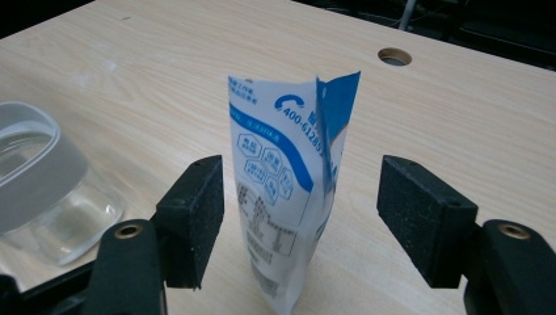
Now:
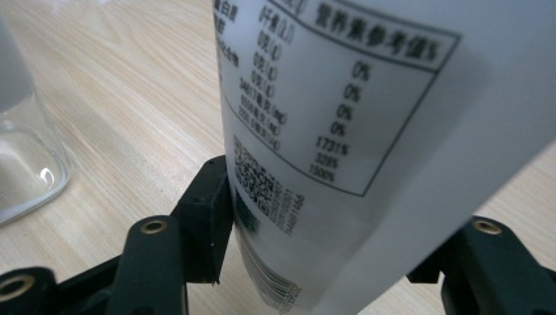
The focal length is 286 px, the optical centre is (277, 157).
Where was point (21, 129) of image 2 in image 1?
[86, 184]
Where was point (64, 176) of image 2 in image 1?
[120, 208]
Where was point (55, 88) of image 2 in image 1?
[98, 149]
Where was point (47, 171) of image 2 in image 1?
[109, 207]
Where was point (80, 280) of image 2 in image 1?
on the gripper
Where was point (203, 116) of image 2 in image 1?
[202, 141]
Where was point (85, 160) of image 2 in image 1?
[130, 195]
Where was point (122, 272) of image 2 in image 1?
on the gripper
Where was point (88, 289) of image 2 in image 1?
on the gripper
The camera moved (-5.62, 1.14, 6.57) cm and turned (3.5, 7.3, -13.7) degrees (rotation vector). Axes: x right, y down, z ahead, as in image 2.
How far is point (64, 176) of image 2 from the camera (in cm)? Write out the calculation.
Same point in image 1: (120, 208)
Lens distortion: small
Corrected for the turn = (120, 208) rotated by (-3.5, -7.3, 13.7) degrees = (56, 184)
Disparity in x = 56 - 64 = -8 px, too small to triangulate
Depth by eye ≈ 17.2 cm
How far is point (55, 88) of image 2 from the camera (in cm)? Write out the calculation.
Same point in image 1: (98, 149)
Lens distortion: small
Corrected for the turn = (98, 149) rotated by (-3.5, -7.3, 13.7) degrees = (50, 116)
Disparity in y = 116 - 88 = 28 px
Pixels from centre = 116 - 157 = -41 px
Depth = (focal length * move down - pixels from centre * move ahead) / disparity = (286 * 1.14 - (-41) * 6.57) / 28 = (326.04 - (-269.37)) / 28 = 595.41 / 28 = 21.3 cm
